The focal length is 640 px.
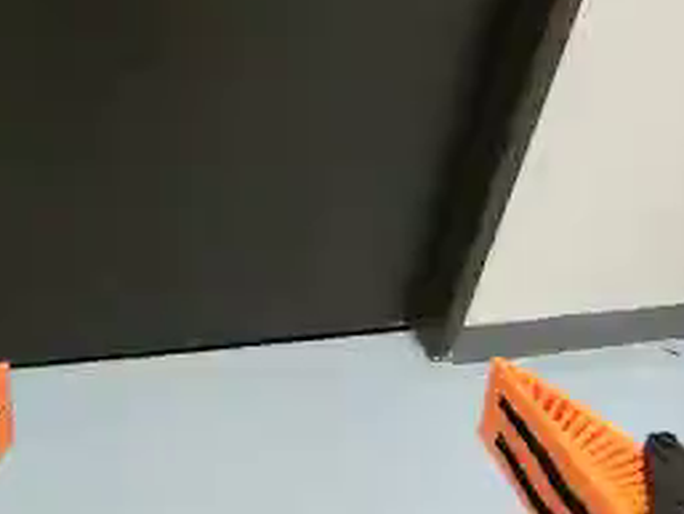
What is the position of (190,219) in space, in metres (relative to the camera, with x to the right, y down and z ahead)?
(-0.247, -0.061, 1.000)

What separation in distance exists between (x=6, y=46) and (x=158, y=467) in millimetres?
679

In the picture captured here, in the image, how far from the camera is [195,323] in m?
1.161

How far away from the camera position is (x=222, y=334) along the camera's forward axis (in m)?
1.200

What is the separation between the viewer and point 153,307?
1106 millimetres

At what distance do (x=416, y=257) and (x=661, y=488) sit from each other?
1.067 m

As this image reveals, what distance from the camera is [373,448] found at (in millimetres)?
1109

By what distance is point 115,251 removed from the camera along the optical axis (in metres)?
0.999

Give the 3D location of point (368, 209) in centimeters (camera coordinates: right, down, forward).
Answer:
(3.9, -8.2, 108.9)

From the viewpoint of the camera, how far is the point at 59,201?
0.907 meters

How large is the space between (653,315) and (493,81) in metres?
0.656

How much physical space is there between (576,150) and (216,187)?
554mm

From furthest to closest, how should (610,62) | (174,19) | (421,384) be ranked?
(421,384)
(610,62)
(174,19)

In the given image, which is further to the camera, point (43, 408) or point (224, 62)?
point (43, 408)

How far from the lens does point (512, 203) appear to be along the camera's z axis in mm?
1087

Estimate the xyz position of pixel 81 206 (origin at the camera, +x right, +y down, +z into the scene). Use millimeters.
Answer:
(-402, -78, 925)

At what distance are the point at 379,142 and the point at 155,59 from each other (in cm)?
36.7

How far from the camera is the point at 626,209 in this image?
3.809ft

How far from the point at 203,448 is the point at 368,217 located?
478 mm

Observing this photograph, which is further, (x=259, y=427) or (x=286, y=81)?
(x=259, y=427)

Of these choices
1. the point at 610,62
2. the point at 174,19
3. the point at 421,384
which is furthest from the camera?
the point at 421,384

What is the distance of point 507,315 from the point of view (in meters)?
1.272
